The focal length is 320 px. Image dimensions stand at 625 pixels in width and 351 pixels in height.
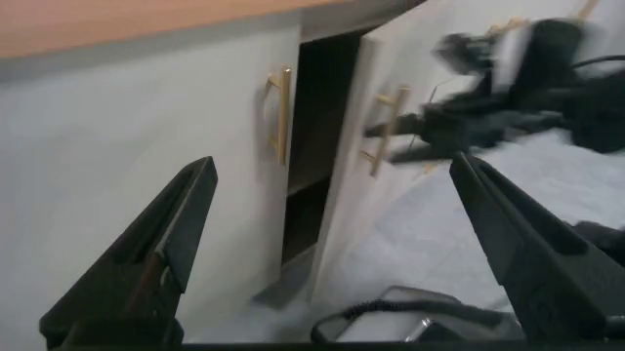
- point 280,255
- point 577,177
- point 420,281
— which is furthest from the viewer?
point 577,177

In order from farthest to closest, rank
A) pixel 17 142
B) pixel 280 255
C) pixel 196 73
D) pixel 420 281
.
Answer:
pixel 420 281 > pixel 280 255 > pixel 196 73 > pixel 17 142

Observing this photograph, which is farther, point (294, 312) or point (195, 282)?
point (294, 312)

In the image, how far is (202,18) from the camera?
27.9 centimetres

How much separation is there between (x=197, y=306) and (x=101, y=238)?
33.6 centimetres

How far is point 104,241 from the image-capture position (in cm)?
37.8

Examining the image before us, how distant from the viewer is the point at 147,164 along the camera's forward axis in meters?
0.352

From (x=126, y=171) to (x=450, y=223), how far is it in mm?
1056

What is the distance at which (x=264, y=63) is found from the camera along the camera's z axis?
0.373 m

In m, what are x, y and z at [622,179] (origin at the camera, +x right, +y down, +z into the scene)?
(1.345, 0.007, 1.369)

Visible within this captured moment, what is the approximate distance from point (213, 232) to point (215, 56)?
291 millimetres

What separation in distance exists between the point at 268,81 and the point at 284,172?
0.189 meters

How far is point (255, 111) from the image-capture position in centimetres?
41.2

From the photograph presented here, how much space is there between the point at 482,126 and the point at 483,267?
0.815 m

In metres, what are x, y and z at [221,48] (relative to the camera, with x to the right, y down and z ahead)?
(-0.092, -0.133, 0.323)

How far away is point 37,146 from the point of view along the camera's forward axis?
26.7cm

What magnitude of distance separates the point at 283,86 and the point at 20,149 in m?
0.257

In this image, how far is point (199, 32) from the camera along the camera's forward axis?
0.298 meters

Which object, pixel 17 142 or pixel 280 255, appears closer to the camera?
pixel 17 142

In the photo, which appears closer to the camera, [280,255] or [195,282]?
[195,282]

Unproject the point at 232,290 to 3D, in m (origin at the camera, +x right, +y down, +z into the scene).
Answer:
(-0.176, 0.249, 0.710)

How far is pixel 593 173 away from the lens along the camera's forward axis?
1.360 m

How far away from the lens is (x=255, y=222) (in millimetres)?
586
